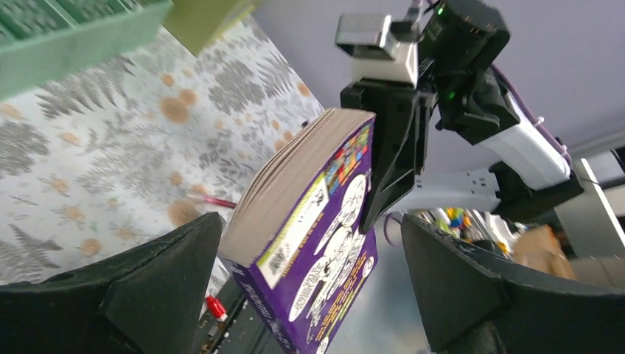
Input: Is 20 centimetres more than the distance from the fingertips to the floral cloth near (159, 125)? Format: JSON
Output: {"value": false}
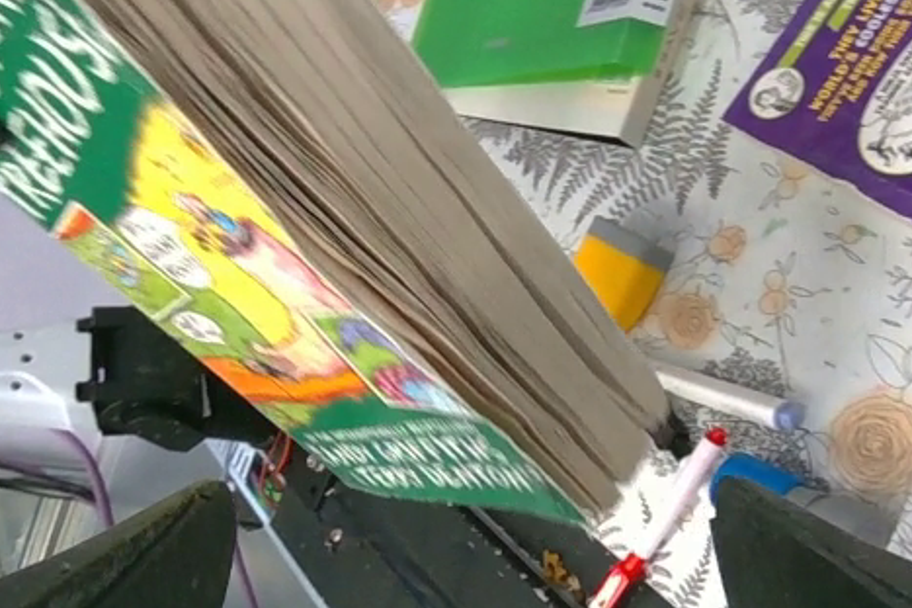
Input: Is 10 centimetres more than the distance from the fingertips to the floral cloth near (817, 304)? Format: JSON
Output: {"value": false}
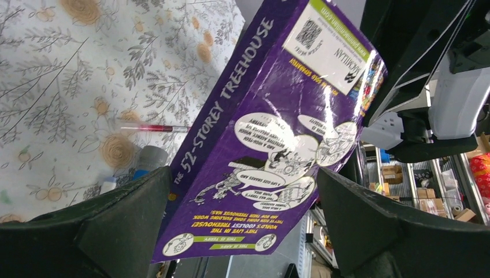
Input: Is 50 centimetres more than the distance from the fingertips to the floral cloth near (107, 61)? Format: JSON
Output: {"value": true}
